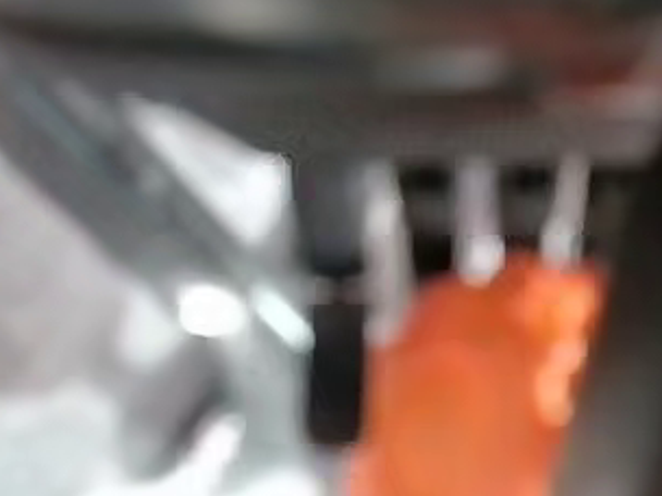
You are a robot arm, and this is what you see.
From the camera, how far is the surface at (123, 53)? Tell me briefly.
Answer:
Looks like 6.0 cm.
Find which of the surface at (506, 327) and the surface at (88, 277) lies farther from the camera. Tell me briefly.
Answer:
Looks like the surface at (88, 277).
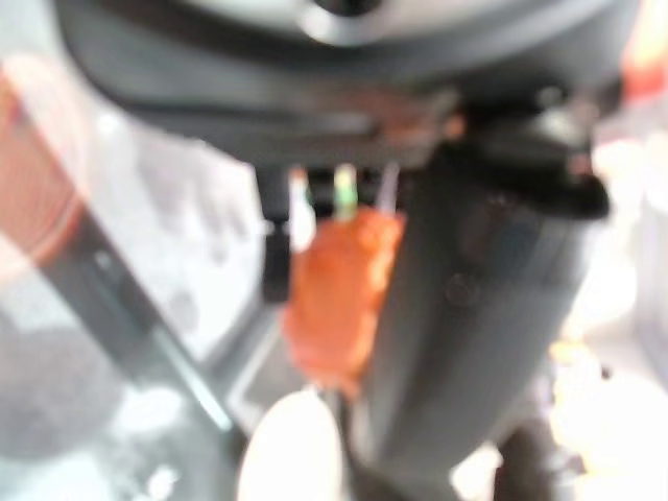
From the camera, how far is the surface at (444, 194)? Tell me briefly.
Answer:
Looks like 5.6 cm.
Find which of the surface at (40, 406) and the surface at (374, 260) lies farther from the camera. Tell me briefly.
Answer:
Looks like the surface at (40, 406).
